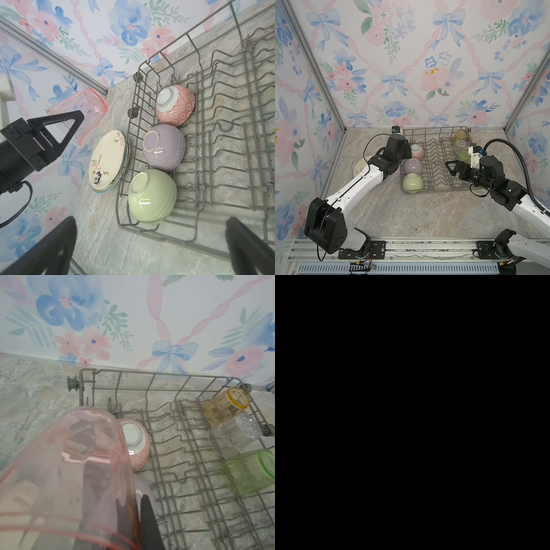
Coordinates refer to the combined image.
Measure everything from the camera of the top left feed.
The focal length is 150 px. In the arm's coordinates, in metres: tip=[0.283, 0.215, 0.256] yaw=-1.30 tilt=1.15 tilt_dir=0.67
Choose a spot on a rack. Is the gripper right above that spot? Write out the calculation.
Rack: pixel (204, 214)
Going straight down, the gripper lands at: (247, 229)
Offset right in the image ~ -0.068 m
Offset up in the image ~ 0.026 m
Image right, in the arm's axes = (cos(yaw), sin(yaw)) = (cos(-1.30), sin(-1.30)) = (0.267, -0.964)
Image up, in the arm's axes = (-sin(yaw), cos(yaw)) = (0.964, 0.267)
Move = offset right * image right + offset up * image up = -0.068 * (0.267, -0.964) + 0.026 * (0.964, 0.267) = (0.007, 0.072) m
Goal = tip + move = (0.283, 0.215) + (0.007, 0.072) = (0.290, 0.287) m
Distance to move = sqrt(0.007**2 + 0.072**2) = 0.072 m
Lined up (within 0.02 m)? 0.072 >= 0.02, so no
